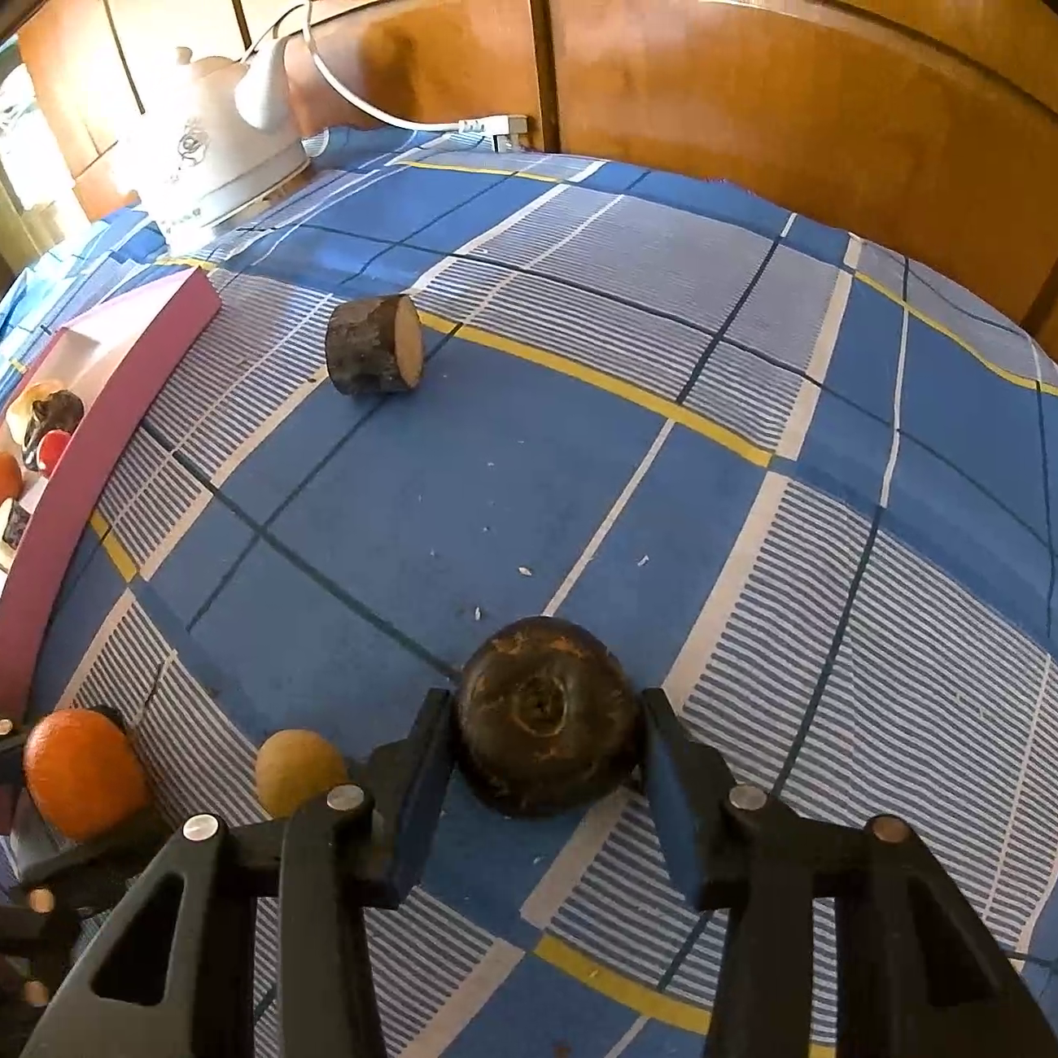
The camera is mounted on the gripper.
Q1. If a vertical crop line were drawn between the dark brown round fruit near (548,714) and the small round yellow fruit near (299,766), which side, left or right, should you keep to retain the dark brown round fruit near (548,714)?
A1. Right.

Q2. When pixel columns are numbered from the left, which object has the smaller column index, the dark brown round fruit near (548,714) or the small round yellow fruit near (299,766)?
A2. The small round yellow fruit.

